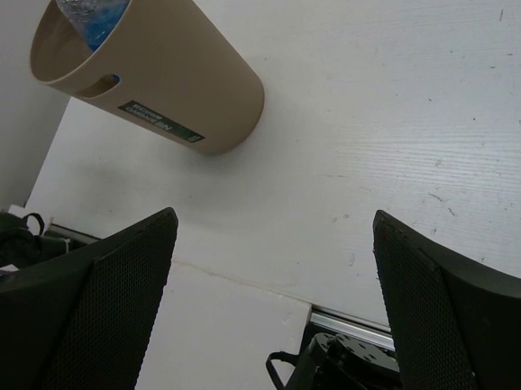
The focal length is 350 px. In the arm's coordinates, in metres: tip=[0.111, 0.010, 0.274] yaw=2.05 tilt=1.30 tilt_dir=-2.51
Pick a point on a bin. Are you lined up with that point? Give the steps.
Bin: at (183, 86)
Spot straight below the gripper: (406, 276)
Gap right in the picture: about -0.197 m
Gap up in the picture: about 0.209 m
Picture right, in the arm's axes = (cos(yaw), sin(yaw)) = (cos(2.05), sin(2.05)) = (-0.461, 0.887)
Picture up, in the arm's axes = (-sin(yaw), cos(yaw)) = (-0.887, -0.461)
Move = gap right * picture right + gap up * picture up = -0.197 * (-0.461, 0.887) + 0.209 * (-0.887, -0.461) = (-0.095, -0.271) m
Target = tip + move = (0.111, 0.010) + (-0.095, -0.271) = (0.016, -0.261) m
Distance to move = sqrt((-0.095)^2 + (-0.271)^2) = 0.287 m
Lined up (within 0.02 m)? 0.287 >= 0.02, so no
